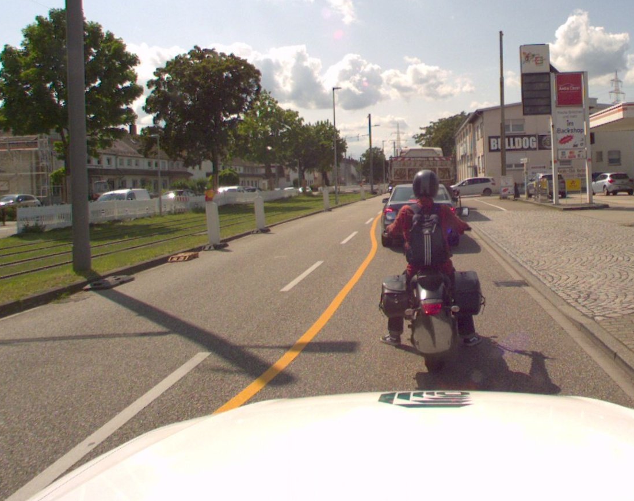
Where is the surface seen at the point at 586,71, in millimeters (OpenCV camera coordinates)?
(12185, -7930, 22836)

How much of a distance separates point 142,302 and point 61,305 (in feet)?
4.32

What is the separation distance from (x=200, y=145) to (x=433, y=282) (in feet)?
123

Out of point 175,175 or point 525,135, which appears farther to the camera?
point 175,175

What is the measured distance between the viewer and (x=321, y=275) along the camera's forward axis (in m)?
9.57

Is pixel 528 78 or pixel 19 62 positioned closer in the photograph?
pixel 528 78

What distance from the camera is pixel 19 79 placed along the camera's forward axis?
2502cm

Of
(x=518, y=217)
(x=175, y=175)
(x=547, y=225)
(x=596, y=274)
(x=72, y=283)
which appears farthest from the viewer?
(x=175, y=175)

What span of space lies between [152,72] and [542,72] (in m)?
29.6

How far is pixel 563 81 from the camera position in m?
23.2

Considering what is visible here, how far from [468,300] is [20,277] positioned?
388 inches

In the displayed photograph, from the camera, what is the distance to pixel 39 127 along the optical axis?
2563 cm

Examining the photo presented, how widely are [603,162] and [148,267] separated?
54.5m

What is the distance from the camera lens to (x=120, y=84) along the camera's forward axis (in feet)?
87.0

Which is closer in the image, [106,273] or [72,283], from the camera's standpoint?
[72,283]

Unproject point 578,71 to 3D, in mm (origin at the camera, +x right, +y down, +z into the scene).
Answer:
(11868, -7929, 22955)

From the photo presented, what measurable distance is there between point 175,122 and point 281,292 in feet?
117

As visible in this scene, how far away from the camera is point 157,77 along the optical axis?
43656mm

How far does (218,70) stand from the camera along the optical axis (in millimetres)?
40140

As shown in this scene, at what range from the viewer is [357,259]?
11470 mm

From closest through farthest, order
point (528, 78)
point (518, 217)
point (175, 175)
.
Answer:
1. point (518, 217)
2. point (528, 78)
3. point (175, 175)

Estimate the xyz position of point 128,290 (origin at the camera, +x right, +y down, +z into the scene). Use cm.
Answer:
(-290, 57, 978)

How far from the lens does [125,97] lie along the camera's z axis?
88.5 ft
